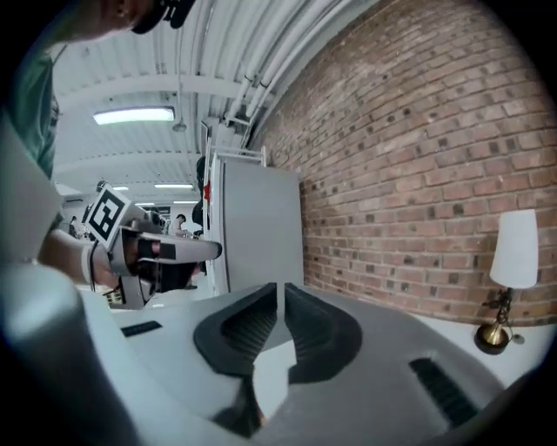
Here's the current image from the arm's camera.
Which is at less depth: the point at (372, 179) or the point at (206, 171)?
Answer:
point at (372, 179)
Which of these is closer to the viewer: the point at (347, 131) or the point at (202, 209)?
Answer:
point at (347, 131)
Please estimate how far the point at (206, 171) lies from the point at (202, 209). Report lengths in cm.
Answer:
34.3
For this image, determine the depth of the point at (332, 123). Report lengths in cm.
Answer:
67.8
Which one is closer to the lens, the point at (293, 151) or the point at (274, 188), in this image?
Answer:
point at (274, 188)
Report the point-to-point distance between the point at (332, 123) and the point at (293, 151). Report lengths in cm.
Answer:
42.0
